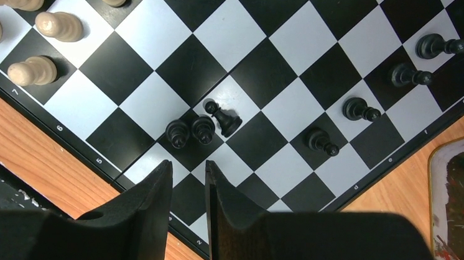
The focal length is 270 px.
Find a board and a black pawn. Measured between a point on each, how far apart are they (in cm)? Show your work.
Board: pixel (277, 49), depth ~ 16.3 cm
Black pawn: pixel (229, 122), depth ~ 16.1 cm
Offset in the image plane ~ 5.3 cm
Depth offset = 16.3 - 16.1 = 0.2 cm
Total distance = sqrt(offset in the image plane**2 + depth offset**2) = sqrt(5.3**2 + 0.2**2) = 5.3 cm
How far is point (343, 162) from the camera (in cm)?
19.3
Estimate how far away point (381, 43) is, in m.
0.168
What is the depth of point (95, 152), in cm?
17.3
